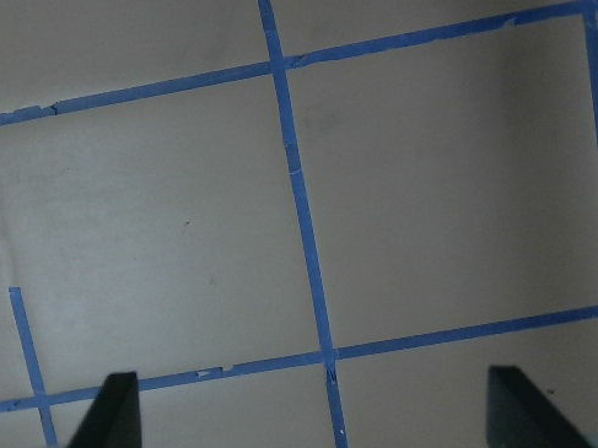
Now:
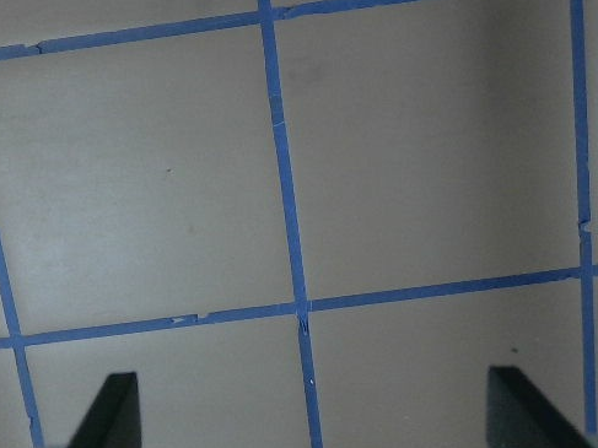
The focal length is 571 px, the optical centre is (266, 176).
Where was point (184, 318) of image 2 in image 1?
[209, 371]
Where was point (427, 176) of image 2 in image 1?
[450, 217]
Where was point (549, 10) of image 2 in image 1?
[564, 44]
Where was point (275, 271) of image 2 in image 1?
[299, 320]
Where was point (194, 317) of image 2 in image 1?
[219, 370]
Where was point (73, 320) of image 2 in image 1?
[97, 378]
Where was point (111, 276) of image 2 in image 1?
[133, 332]
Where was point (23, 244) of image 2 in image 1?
[45, 303]
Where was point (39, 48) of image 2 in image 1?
[55, 109]
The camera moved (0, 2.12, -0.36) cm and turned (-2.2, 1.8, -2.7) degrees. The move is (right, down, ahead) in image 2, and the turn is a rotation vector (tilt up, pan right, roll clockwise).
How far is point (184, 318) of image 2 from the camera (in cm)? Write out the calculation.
Same point in image 1: (209, 371)
Lens distortion: small
With the camera's turn undone = (209, 371) rotated by (2.2, -1.8, 2.7) degrees = (183, 344)
Shift in y = 344 - 318 = 26 px
Pixels from centre = 344 - 176 = 168 px
Depth = (focal length * move down - pixels from centre * move ahead) / shift = (571 * 2.12 - 168 * (-0.36)) / 26 = (1210.52 - (-60.48)) / 26 = 1271 / 26 = 48.9 cm
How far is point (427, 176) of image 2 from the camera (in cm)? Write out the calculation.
Same point in image 1: (450, 217)
Lens distortion: small
With the camera's turn undone = (450, 217) rotated by (2.2, -1.8, 2.7) degrees = (428, 203)
Shift in y = 203 - 176 = 27 px
Pixels from centre = 203 - 176 = 27 px
Depth = (focal length * move down - pixels from centre * move ahead) / shift = (571 * 2.12 - 27 * (-0.36)) / 27 = (1210.52 - (-9.72)) / 27 = 1220.24 / 27 = 45.2 cm
